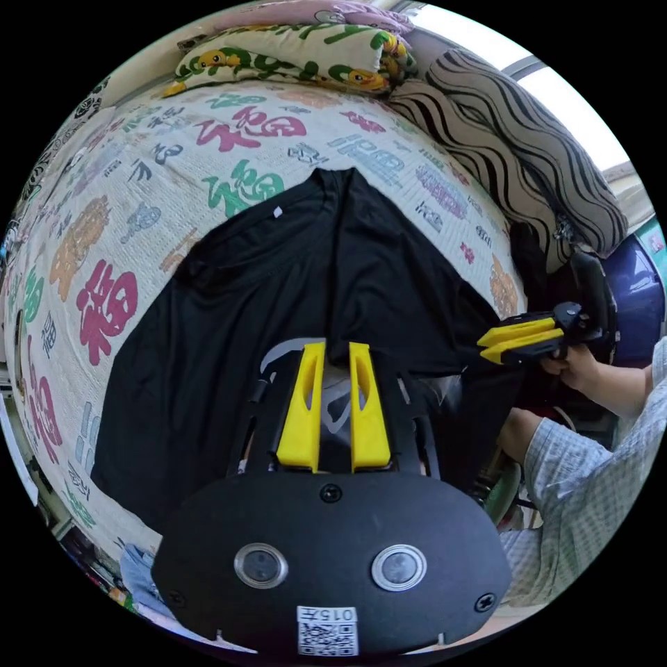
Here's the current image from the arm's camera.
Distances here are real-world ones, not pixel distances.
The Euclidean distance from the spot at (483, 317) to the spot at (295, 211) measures 406 mm.
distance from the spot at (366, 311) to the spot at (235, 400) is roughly 190 mm
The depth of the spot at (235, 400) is 194 mm.
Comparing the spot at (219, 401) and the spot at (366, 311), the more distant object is the spot at (366, 311).
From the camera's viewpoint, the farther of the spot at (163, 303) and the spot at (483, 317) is the spot at (483, 317).
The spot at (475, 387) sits 322 mm from the camera.
